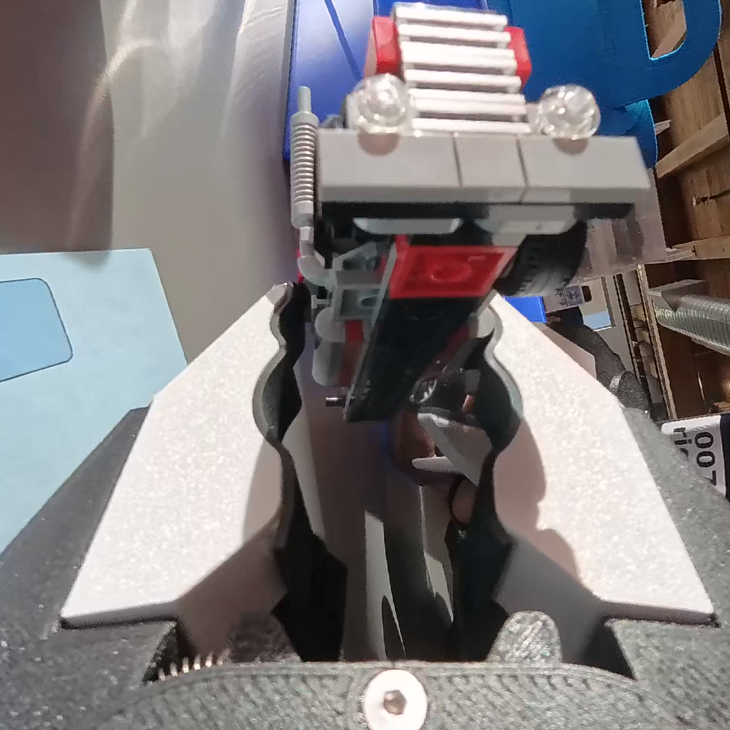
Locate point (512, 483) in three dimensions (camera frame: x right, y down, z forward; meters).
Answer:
(0.022, 0.017, 0.078)

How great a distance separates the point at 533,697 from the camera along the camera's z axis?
0.168ft

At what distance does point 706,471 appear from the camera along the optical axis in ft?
0.750

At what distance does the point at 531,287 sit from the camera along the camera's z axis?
3.44 inches

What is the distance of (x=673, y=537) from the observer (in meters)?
0.069

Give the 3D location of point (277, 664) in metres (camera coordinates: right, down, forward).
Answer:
(-0.009, 0.030, 0.055)

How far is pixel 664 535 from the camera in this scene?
6.9cm

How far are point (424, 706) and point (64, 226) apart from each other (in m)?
0.113

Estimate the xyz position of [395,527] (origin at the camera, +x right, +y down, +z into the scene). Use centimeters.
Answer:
(1.7, 8.7, 29.0)

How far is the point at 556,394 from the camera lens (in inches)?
3.67

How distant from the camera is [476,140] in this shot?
0.066m

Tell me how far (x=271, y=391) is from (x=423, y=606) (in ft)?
0.822

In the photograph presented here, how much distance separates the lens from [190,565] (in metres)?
0.069

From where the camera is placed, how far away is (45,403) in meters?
0.103
